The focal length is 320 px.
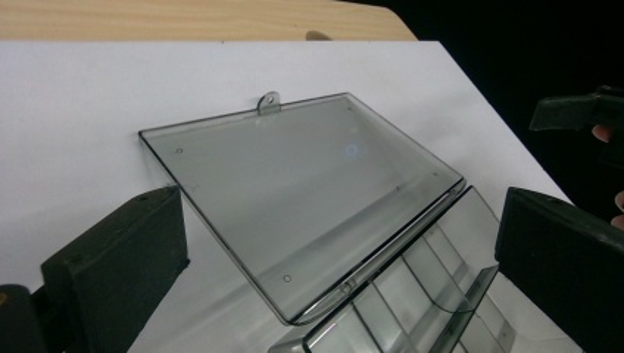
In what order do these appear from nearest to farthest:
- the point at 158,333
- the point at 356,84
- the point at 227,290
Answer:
the point at 158,333, the point at 227,290, the point at 356,84

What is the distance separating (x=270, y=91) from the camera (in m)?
0.239

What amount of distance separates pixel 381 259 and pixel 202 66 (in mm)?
170

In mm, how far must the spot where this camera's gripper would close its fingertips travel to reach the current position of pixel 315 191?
100

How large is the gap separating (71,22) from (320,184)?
0.195m

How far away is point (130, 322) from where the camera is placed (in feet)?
0.205

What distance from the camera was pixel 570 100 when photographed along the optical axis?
0.232m

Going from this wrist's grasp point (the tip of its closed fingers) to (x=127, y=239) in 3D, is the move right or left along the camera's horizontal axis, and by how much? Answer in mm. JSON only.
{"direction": "left", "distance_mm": 45}

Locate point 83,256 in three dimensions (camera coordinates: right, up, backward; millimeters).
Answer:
(-37, -13, -52)

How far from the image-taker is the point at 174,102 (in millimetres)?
190

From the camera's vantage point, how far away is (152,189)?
0.517 feet

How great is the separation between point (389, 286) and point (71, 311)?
0.595 ft

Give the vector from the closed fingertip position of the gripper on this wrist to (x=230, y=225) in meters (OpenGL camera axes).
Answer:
(-0.053, -0.020, -0.056)

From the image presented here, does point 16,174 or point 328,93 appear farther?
point 328,93

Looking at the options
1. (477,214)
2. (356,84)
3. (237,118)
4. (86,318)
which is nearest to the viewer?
(86,318)

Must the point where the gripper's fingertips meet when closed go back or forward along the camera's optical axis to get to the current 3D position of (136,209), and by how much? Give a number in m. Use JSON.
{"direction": "back", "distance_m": 0.044}

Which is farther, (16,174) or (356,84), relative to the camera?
(356,84)

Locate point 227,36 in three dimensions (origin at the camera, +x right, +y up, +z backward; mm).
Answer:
(-74, 124, -282)

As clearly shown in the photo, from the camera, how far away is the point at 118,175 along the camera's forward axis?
6.00 inches

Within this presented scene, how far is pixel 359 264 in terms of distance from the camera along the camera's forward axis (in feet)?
0.469

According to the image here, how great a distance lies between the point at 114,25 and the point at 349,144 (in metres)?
0.191

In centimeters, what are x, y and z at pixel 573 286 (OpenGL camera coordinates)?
(5.6, -2.4, -6.7)

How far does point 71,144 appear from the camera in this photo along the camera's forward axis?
148 mm

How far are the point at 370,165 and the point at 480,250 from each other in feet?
0.345

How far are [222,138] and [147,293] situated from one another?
0.450 feet

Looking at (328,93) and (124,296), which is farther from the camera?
(328,93)

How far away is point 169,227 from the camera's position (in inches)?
2.95
